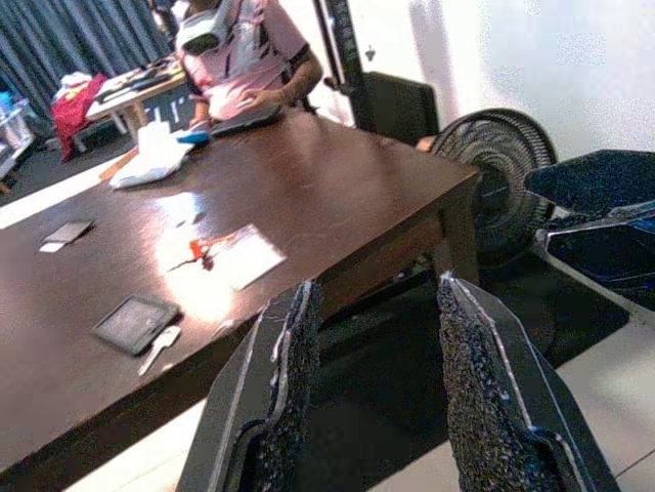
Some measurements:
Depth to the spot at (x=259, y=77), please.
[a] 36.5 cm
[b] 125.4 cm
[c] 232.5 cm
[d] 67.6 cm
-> b
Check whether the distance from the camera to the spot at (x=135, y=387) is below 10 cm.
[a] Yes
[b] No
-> b
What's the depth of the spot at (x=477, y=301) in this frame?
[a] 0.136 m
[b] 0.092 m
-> b
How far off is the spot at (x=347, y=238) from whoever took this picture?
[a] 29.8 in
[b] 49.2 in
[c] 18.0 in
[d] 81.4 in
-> c
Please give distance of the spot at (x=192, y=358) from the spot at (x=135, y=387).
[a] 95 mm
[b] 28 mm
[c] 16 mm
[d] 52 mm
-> d
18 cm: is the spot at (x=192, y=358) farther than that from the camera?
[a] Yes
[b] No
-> a
